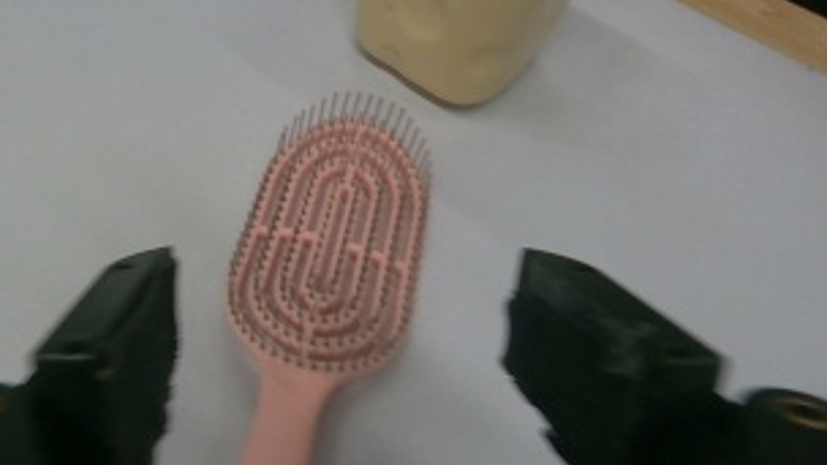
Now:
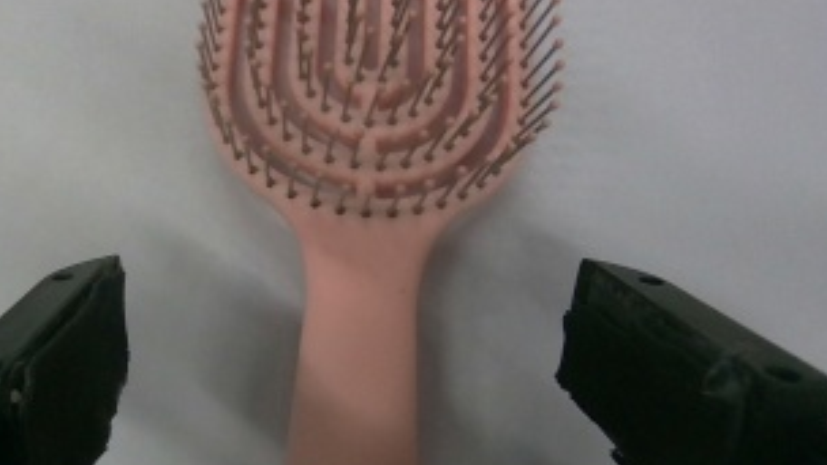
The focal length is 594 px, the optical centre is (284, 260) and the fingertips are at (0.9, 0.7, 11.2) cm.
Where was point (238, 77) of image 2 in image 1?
[246, 282]
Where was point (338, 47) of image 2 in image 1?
[303, 278]
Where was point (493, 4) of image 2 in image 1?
[394, 274]
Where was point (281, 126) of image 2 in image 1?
[264, 311]
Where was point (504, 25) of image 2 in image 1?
[398, 286]
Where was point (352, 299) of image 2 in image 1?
[284, 408]
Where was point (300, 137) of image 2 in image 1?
[272, 319]
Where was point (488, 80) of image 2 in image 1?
[382, 312]
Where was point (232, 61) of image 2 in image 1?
[245, 273]
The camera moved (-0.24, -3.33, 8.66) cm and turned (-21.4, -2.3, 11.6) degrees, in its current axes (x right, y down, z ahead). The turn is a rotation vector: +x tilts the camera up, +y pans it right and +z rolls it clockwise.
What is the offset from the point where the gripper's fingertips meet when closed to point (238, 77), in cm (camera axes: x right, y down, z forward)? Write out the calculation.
Same point in image 1: (246, 282)
Lens distortion: small
With the camera's turn undone = (246, 282) rotated by (21.4, 2.3, -11.6) degrees = (251, 59)
Shift in y = 59 - 77 = -18 px
Pixels from centre = 59 - 260 = -201 px
Depth = (focal length * move down - pixels from centre * move ahead) / shift = (594 * (-3.33) - (-201) * 8.66) / (-18) = (-1978.02 - (-1740.66)) / (-18) = -237.36 / (-18) = 13.2 cm
Right of the camera = (x - centre x) * depth / focal length = (238 - 284) * 13.2 / 594 = -1.0 cm
Down from the camera = (y - centre y) * depth / focal length = (77 - 260) * 13.2 / 594 = -4.1 cm
From the fingertips = (right, down, depth) - fingertips = (-1.0, -4.1, 13.2) - (0.9, 0.7, 11.2) = (-1.9, -4.8, 2.0) cm
Between the fingers? no
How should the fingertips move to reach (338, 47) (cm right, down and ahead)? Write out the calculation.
Same point in image 1: (303, 278)
Lens distortion: small, but the shift is too small to rely on once the turn is undone
Depth by eye ≈ 12.6 cm
Right of the camera = (x - centre x) * depth / focal length = (338 - 284) * 12.6 / 594 = 1.1 cm
Down from the camera = (y - centre y) * depth / focal length = (47 - 260) * 12.6 / 594 = -4.5 cm
From the fingertips = (right, down, depth) - fingertips = (1.1, -4.5, 12.6) - (0.9, 0.7, 11.2) = (0.2, -5.2, 1.4) cm
Between the fingers? no
